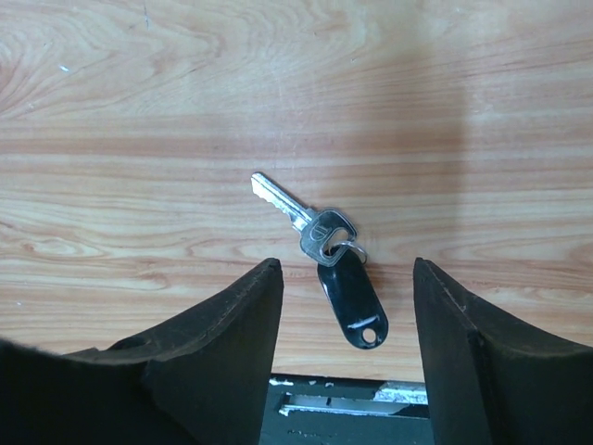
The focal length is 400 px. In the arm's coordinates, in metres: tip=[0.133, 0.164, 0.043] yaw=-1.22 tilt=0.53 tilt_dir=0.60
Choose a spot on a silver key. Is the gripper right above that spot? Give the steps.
Silver key: at (297, 211)
Spot straight below the gripper: (345, 236)
Offset right in the picture ≈ -0.021 m
Offset up in the picture ≈ 0.010 m
Picture right, in the arm's axes = (cos(yaw), sin(yaw)) = (cos(-1.22), sin(-1.22)) = (0.344, -0.939)
Picture up, in the arm's axes = (-sin(yaw), cos(yaw)) = (0.939, 0.344)
Move = offset right × picture right + offset up × picture up = -0.021 × (0.344, -0.939) + 0.010 × (0.939, 0.344) = (0.002, 0.023) m
Target = tip + move = (0.133, 0.164) + (0.002, 0.023) = (0.135, 0.187) m
Length of the move = √(0.002² + 0.023²) = 0.023 m
Lined up (within 0.02 m)? 0.023 ≥ 0.02, so no
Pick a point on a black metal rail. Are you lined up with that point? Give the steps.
Black metal rail: at (348, 399)
Spot straight below the gripper: (345, 236)
Offset right in the picture ≈ 0.000 m
Offset up in the picture ≈ -0.098 m
Picture right, in the arm's axes = (cos(yaw), sin(yaw)) = (cos(-1.22), sin(-1.22)) = (0.344, -0.939)
Picture up, in the arm's axes = (-sin(yaw), cos(yaw)) = (0.939, 0.344)
Move = offset right × picture right + offset up × picture up = 0.000 × (0.344, -0.939) + (-0.098) × (0.939, 0.344) = (-0.092, -0.034) m
Target = tip + move = (0.133, 0.164) + (-0.092, -0.034) = (0.041, 0.130) m
Length of the move = √((-0.092)² + (-0.034)²) = 0.098 m
Lined up (within 0.02 m)? 0.098 ≥ 0.02, so no
